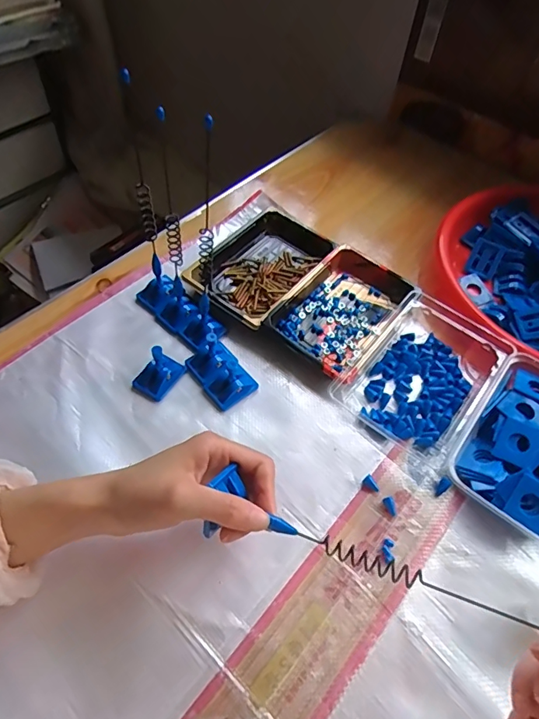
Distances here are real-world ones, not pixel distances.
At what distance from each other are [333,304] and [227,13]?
0.84 metres

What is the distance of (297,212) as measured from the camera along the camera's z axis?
62.6 centimetres

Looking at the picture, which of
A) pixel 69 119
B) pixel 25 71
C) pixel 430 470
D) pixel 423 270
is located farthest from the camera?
pixel 69 119

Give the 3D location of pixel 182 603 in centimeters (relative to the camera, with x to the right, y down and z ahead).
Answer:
(-6.5, 18.2, 35.0)

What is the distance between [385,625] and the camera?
13.77 inches

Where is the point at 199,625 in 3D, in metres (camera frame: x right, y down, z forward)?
(-0.051, 0.194, 0.343)

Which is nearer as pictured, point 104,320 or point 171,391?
point 171,391

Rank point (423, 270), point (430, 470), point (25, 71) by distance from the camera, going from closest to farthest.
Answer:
point (430, 470) < point (423, 270) < point (25, 71)

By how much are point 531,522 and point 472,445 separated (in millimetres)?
80

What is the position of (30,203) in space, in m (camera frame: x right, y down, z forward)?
(-0.585, -0.382, 1.148)

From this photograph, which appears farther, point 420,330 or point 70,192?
point 70,192

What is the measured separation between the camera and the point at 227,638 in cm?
33.9

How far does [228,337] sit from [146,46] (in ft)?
3.00

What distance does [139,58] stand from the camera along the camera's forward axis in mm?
1063

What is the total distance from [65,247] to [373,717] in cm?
114.6

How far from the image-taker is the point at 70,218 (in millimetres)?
1202

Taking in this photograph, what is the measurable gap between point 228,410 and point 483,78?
600 mm

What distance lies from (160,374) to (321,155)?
43.6 centimetres

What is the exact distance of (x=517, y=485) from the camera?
387 mm

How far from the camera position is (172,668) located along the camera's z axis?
0.33 metres

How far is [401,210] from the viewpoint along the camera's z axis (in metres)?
0.64

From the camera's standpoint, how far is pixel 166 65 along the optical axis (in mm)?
1074

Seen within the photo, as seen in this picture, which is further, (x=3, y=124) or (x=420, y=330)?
(x=3, y=124)
